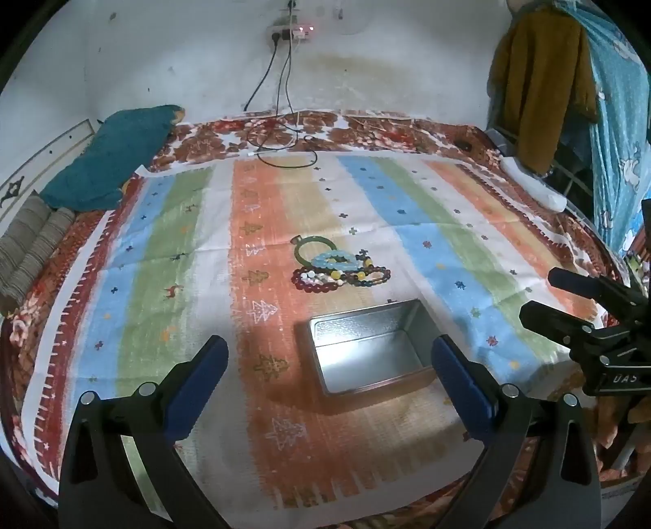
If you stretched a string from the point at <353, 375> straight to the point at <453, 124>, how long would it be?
139.5 cm

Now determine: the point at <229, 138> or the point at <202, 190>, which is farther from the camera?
the point at <229, 138>

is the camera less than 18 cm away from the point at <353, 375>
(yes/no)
no

